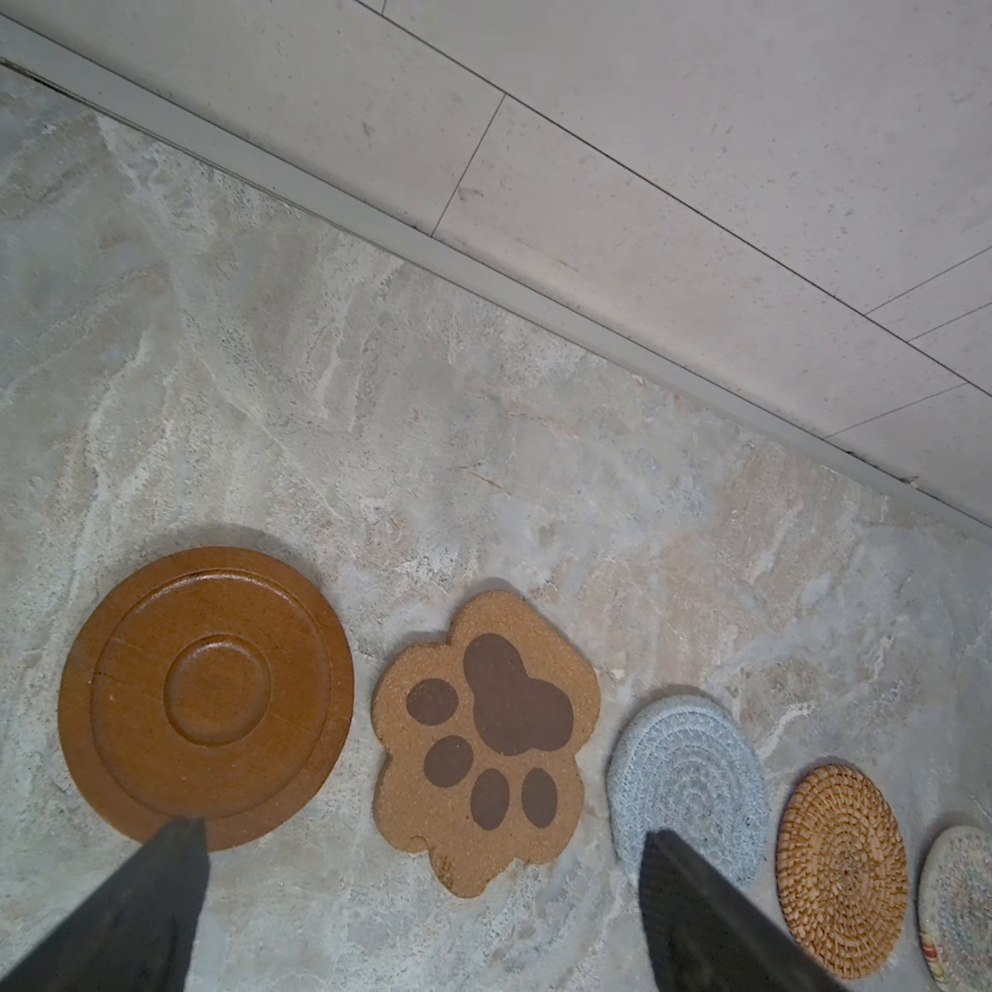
[request] In this image, is the paw-print coaster at pixel column 484, row 737 narrower than 6.8 centimeters? Yes or no?
[reply] no
[request] Find the distance between the brown disc at pixel column 207, row 691 and the camera. I need it in cm. A rough figure will do.
[reply] 22 centimeters, roughly.
